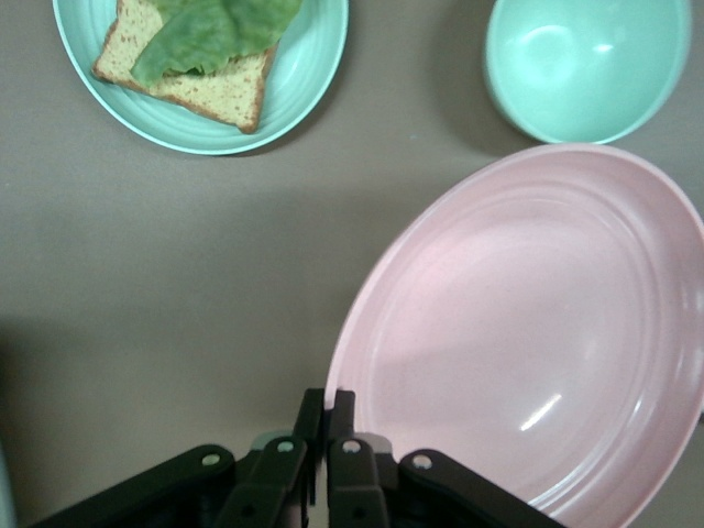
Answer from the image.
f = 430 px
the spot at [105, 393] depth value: 37.2 centimetres
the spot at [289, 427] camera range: 38.9 centimetres
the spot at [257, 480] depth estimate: 9.7 centimetres
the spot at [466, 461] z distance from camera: 18.7 centimetres
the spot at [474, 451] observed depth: 18.6 centimetres
